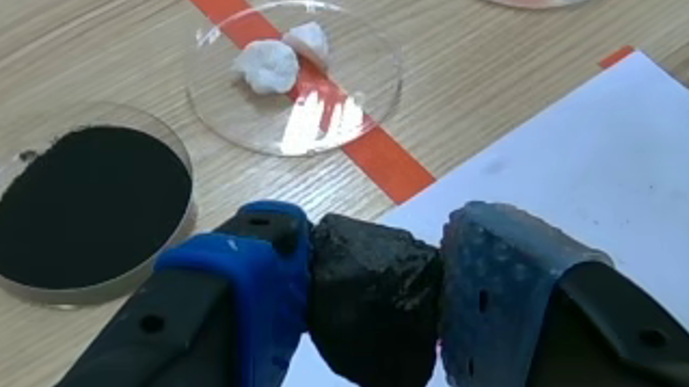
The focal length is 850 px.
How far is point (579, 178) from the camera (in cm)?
33.2
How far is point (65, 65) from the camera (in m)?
0.377
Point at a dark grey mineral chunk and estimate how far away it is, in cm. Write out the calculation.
Position in the image: (374, 277)
Edge pixels: (310, 305), (440, 315)
Size in pixels = √((440 − 310)² + (315 − 305)²) = 130 px
Actual size ≈ 2.2 cm
Distance from the camera = focal length × actual size / size in pixels = 850 × 2.2 / 130 = 14.4 cm
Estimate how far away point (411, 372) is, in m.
0.146
